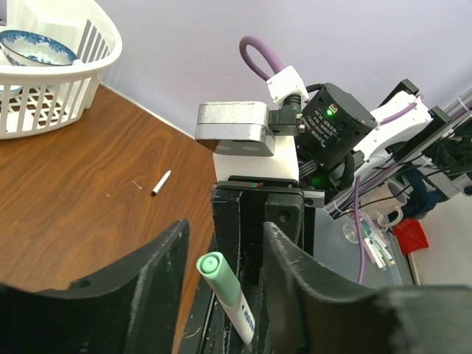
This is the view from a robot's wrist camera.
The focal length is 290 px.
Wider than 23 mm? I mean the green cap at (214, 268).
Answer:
no
